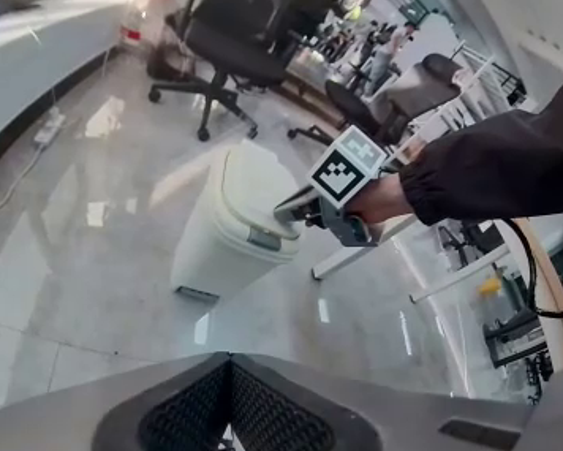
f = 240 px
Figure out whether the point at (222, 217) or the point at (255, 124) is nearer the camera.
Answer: That's the point at (222, 217).
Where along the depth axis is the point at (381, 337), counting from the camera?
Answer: That's 43.9 inches.
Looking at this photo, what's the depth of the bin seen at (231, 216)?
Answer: About 16.0 inches.
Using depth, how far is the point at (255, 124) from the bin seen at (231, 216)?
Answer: Around 44.4 inches, point to point.
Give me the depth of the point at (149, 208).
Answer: The camera is 29.0 inches from the point at (149, 208).
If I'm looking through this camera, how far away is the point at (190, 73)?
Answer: Depth: 52.9 inches.
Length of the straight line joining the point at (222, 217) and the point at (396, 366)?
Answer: I'd say 46.7 inches.
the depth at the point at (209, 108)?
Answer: It's about 45.4 inches away.
